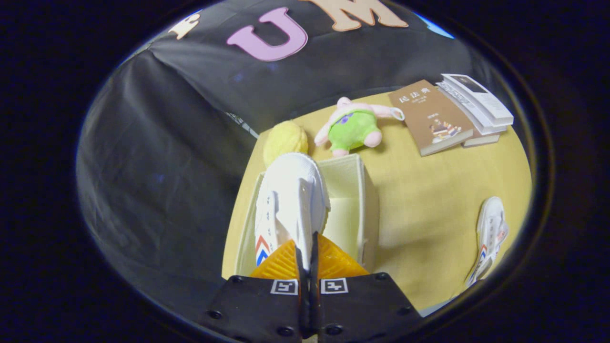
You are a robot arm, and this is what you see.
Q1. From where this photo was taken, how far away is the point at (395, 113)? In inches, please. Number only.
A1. 13.5

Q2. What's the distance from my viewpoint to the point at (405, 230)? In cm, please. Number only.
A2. 26.0

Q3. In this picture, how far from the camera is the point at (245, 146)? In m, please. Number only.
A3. 0.843

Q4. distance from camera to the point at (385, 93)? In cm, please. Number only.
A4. 47.3

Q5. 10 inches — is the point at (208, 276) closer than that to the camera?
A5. No

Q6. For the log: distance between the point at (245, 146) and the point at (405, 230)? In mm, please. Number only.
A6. 877

